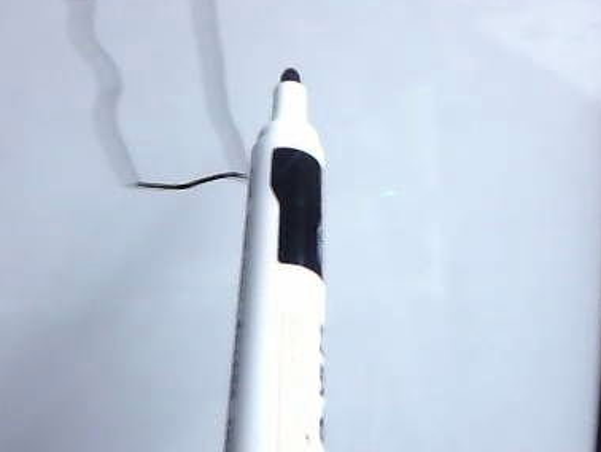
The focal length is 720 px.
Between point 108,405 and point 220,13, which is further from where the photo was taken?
point 108,405

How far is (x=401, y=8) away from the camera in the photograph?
1.097 ft

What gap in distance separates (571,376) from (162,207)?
24.4cm

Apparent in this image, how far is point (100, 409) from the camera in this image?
1.475 feet

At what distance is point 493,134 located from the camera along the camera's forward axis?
1.151ft

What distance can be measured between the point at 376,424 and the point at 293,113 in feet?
1.09

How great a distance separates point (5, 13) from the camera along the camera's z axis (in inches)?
14.09

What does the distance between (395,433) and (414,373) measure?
0.04 meters

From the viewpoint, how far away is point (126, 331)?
1.391ft

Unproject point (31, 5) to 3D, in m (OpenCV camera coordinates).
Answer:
(-0.127, -0.104, 0.355)

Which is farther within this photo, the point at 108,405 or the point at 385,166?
the point at 108,405

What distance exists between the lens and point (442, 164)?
1.180 ft

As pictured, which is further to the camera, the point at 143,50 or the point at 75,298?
the point at 75,298

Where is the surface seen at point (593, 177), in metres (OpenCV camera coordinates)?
(0.145, -0.024, 0.352)

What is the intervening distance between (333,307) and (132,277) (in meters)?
0.11

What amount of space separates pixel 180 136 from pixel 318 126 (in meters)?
0.07

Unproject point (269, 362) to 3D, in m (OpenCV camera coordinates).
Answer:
(-0.004, 0.019, 0.099)

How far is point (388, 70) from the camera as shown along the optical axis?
1.133 feet

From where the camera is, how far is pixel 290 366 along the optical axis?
0.323 ft

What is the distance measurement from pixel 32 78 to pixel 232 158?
4.13 inches

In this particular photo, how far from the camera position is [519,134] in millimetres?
349
